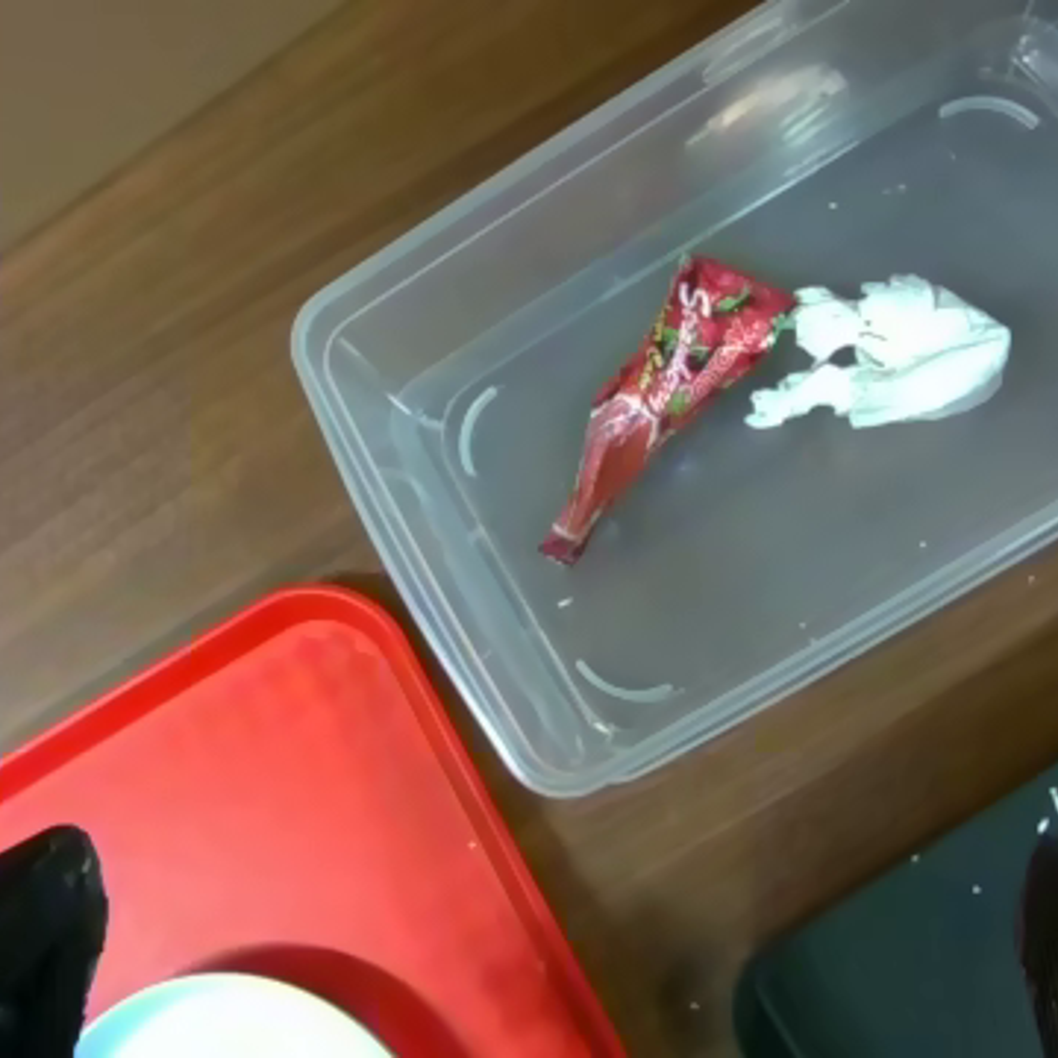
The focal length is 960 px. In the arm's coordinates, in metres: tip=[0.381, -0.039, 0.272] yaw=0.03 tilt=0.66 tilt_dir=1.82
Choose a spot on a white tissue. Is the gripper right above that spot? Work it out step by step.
White tissue: at (891, 351)
Going straight down, the gripper lands at: (682, 768)
Offset right in the image: about 0.081 m
Offset up in the image: about 0.153 m
Image right, in the arm's axes = (cos(yaw), sin(yaw)) = (cos(0.03), sin(0.03)) = (1.000, 0.030)
Image up, in the arm's axes = (-sin(yaw), cos(yaw)) = (-0.030, 1.000)
Move = offset right * image right + offset up * image up = 0.081 * (1.000, 0.030) + 0.153 * (-0.030, 1.000) = (0.076, 0.155) m
Target = tip + move = (0.381, -0.039) + (0.076, 0.155) = (0.457, 0.116) m
Length of the move = sqrt(0.076^2 + 0.155^2) = 0.173 m
Lined up (within 0.02 m)? 0.173 >= 0.02, so no
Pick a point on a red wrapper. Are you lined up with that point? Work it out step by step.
Red wrapper: at (656, 398)
Going straight down, the gripper lands at: (682, 768)
Offset right in the image: about -0.007 m
Offset up in the image: about 0.141 m
Image right, in the arm's axes = (cos(yaw), sin(yaw)) = (cos(0.03), sin(0.03)) = (1.000, 0.030)
Image up, in the arm's axes = (-sin(yaw), cos(yaw)) = (-0.030, 1.000)
Move = offset right * image right + offset up * image up = -0.007 * (1.000, 0.030) + 0.141 * (-0.030, 1.000) = (-0.011, 0.141) m
Target = tip + move = (0.381, -0.039) + (-0.011, 0.141) = (0.370, 0.102) m
Length of the move = sqrt((-0.011)^2 + 0.141^2) = 0.141 m
Lined up (within 0.02 m)? 0.141 >= 0.02, so no
